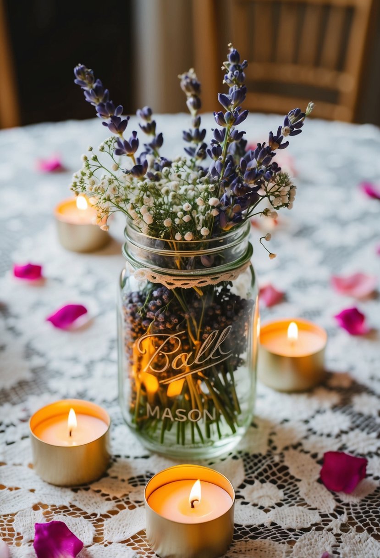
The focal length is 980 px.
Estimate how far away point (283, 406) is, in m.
0.68
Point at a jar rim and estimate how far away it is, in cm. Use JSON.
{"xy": [188, 242], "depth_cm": 57.0}
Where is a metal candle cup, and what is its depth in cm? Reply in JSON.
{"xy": [72, 454], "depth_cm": 59.8}
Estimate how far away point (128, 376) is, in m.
0.63
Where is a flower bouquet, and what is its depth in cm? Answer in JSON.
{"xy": [188, 262], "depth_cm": 57.9}
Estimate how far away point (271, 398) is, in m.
0.69
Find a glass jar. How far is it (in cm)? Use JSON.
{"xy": [188, 341], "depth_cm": 59.3}
